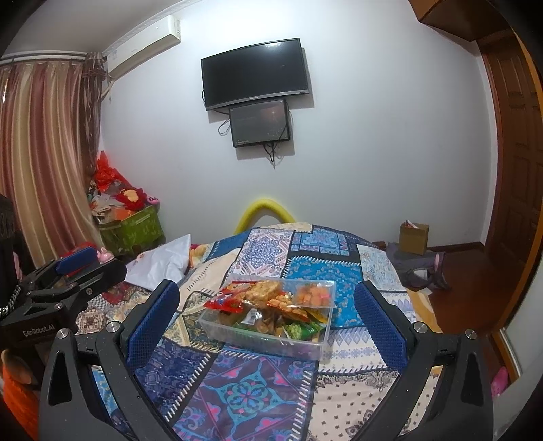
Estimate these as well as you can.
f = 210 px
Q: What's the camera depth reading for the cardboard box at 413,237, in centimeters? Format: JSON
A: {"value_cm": 111}
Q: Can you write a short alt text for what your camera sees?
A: A gripper's dark jaws point towards a clear bin of packaged goods on a patterned patchwork surface in a white-walled room.
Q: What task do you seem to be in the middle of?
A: Picking items from a bin
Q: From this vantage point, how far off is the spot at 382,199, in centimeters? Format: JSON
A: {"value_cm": 136}
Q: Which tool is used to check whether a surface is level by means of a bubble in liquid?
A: A spirit level
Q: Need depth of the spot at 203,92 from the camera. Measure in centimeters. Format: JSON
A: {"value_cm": 130}
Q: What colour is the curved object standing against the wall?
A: The curved object against the wall is yellow.
